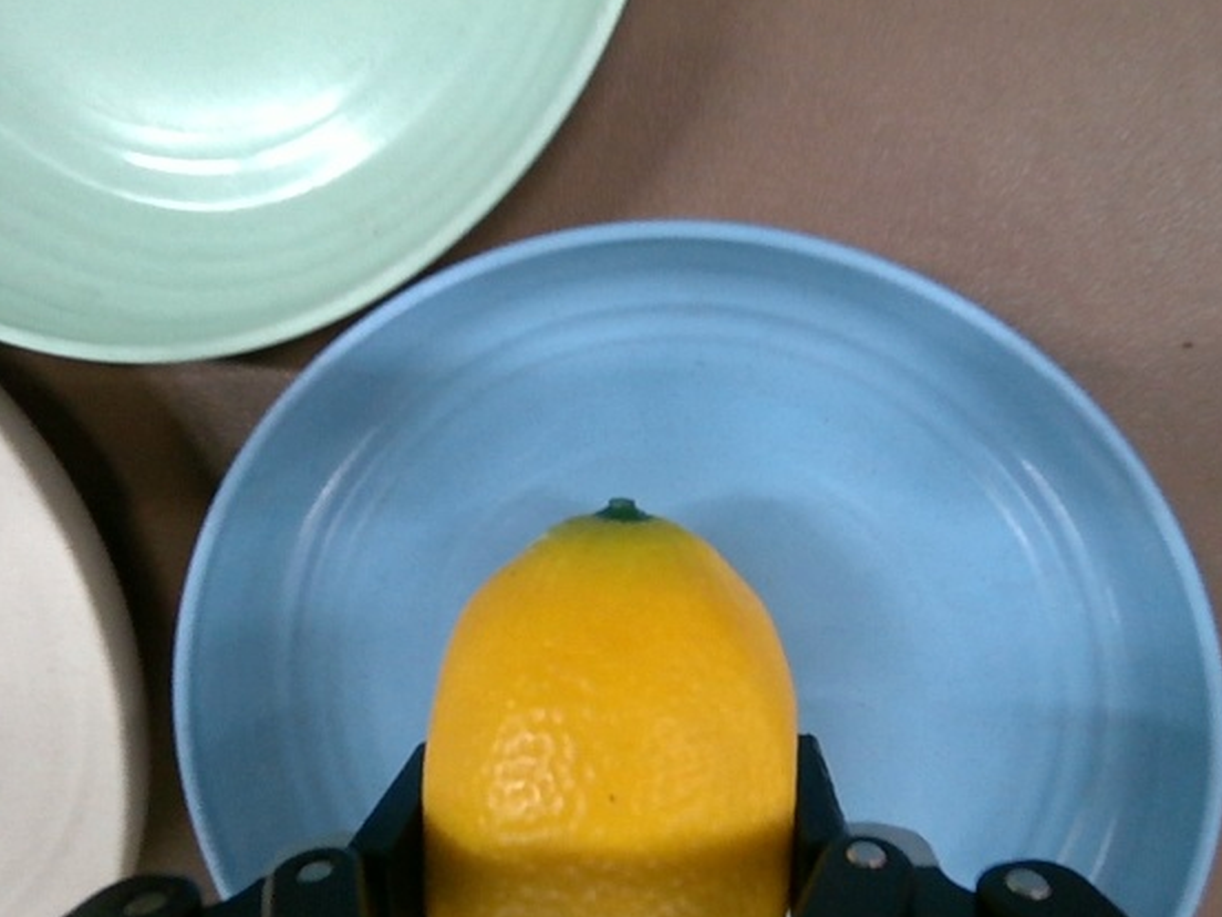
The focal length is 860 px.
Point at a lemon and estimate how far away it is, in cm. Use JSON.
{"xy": [609, 747], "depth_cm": 11.4}
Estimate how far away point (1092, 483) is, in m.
0.146
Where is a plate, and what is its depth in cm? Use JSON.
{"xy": [226, 134], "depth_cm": 16.4}
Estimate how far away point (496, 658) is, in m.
0.123
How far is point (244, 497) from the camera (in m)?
0.157
